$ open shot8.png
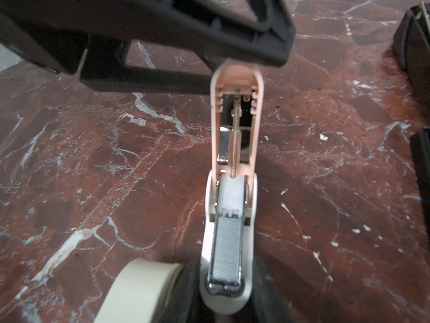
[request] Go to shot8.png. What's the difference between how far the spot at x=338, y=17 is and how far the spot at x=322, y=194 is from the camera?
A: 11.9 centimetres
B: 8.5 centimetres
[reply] A
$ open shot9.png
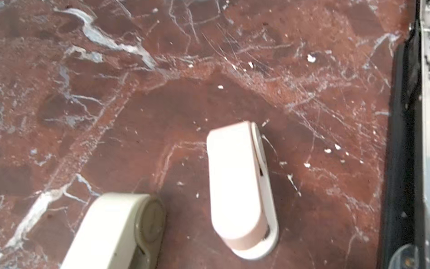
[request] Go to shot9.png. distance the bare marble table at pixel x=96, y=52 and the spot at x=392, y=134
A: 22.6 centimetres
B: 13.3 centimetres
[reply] A
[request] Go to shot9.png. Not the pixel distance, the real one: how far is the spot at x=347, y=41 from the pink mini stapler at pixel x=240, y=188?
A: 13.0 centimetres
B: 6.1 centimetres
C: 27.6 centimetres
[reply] A
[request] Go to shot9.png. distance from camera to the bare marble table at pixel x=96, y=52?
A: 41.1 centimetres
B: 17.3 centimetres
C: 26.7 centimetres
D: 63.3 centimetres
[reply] C
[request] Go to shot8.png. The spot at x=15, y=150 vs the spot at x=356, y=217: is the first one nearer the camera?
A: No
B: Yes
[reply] A
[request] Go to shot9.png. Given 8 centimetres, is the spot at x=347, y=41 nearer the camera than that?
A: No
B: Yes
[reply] A
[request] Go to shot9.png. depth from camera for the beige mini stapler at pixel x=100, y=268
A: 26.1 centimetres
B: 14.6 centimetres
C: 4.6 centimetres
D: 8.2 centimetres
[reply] B
